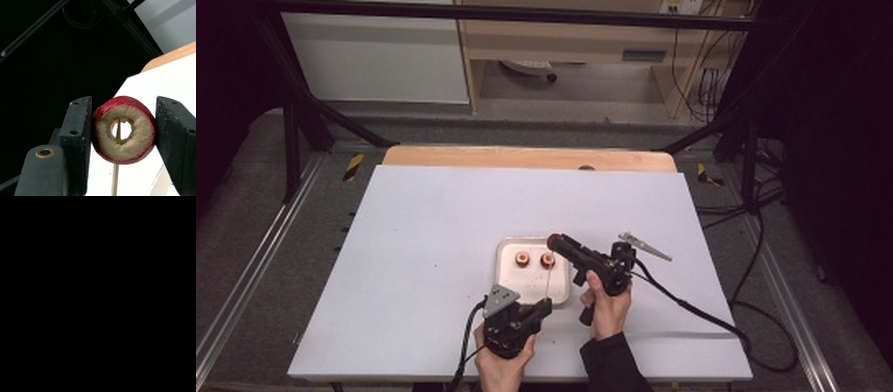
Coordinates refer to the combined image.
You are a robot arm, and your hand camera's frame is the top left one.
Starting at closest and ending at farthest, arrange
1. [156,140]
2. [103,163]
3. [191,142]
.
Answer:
[191,142], [156,140], [103,163]

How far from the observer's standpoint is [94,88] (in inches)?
56.04

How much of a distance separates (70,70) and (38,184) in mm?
1329

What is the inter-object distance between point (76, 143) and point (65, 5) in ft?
4.67

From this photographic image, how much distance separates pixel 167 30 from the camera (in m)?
1.76

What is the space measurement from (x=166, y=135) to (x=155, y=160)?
9.30 inches

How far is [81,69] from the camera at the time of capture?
1397mm

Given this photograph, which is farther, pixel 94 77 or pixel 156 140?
pixel 94 77

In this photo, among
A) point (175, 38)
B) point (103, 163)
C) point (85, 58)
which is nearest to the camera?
point (103, 163)

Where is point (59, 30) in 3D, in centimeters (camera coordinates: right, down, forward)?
(-22.4, -39.8, 135.5)

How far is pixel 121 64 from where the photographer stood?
4.985ft

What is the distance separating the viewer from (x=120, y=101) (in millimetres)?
90

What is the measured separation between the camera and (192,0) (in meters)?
1.51

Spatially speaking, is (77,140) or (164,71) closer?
(77,140)

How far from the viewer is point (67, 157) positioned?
72mm

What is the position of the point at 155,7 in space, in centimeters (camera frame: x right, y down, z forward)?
(43.9, -68.2, 170.4)

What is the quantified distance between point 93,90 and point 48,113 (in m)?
0.31

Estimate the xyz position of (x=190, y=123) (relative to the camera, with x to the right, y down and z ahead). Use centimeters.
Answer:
(3.1, 0.9, 7.4)

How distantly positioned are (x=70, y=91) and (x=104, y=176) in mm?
1009

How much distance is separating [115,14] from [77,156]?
1.46 m

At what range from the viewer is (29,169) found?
0.200ft

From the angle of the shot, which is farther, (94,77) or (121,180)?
(94,77)

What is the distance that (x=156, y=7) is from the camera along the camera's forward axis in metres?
1.70
